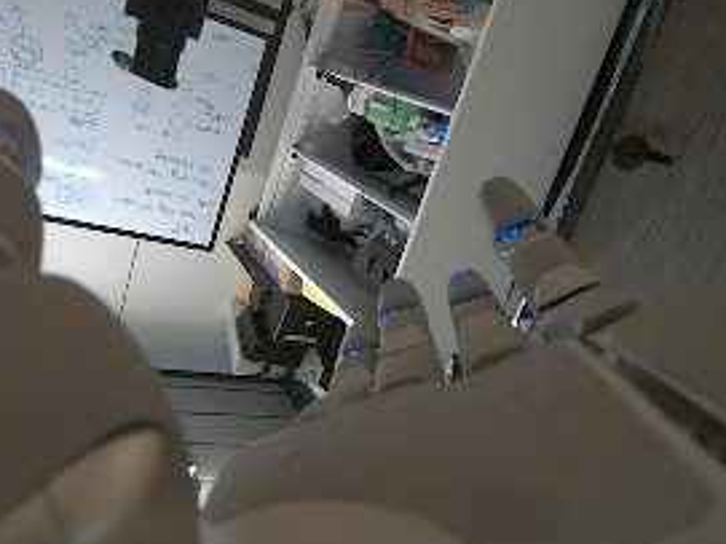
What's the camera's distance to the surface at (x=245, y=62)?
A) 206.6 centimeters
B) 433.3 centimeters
A) 206.6 centimeters
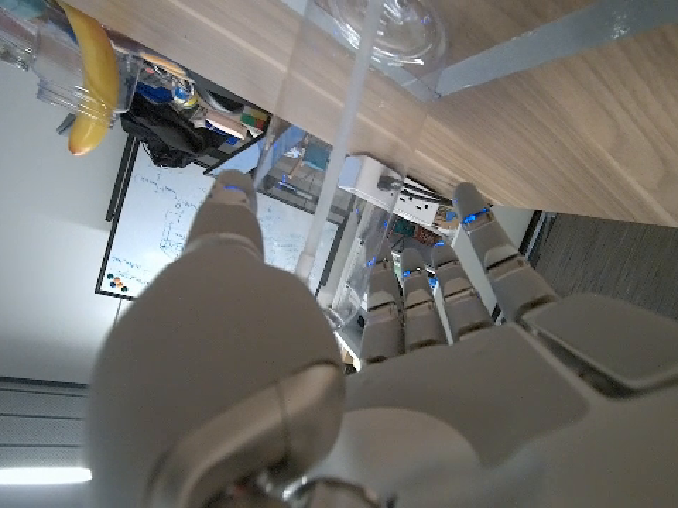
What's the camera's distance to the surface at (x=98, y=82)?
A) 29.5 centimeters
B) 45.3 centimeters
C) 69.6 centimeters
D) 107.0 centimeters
B) 45.3 centimeters
